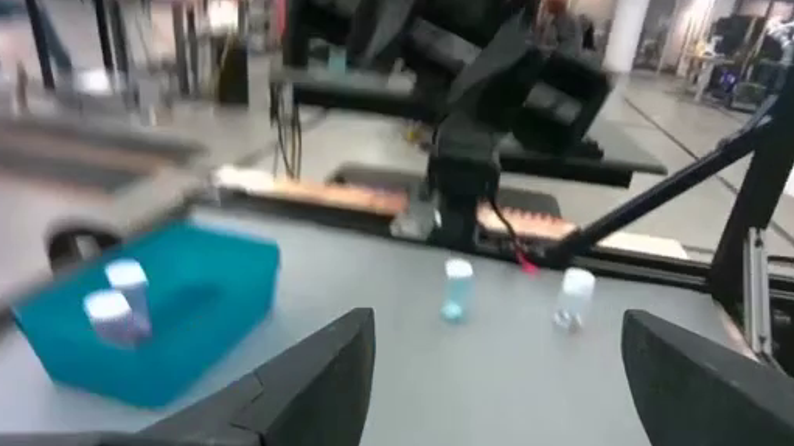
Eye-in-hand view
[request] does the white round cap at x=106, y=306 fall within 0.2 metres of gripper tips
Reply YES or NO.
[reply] NO
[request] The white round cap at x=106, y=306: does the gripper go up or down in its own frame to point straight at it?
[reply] down
